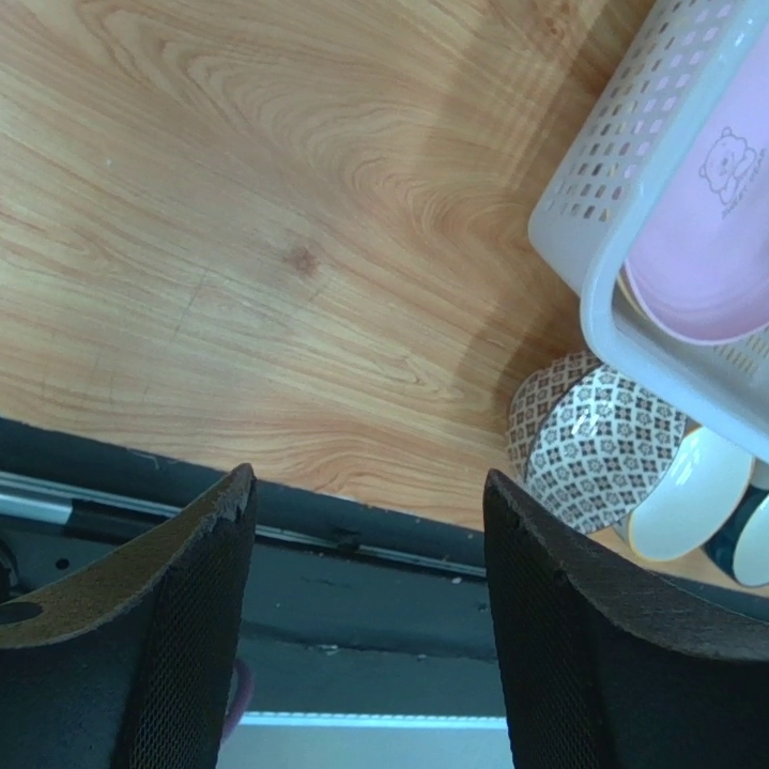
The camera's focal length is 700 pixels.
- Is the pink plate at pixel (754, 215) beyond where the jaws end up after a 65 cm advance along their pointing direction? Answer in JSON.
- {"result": false}
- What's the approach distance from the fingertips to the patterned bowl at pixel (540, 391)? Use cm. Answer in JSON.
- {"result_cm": 16.1}
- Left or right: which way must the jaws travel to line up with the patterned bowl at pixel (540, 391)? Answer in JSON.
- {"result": "right"}
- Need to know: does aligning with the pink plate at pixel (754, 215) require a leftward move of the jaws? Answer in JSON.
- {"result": false}
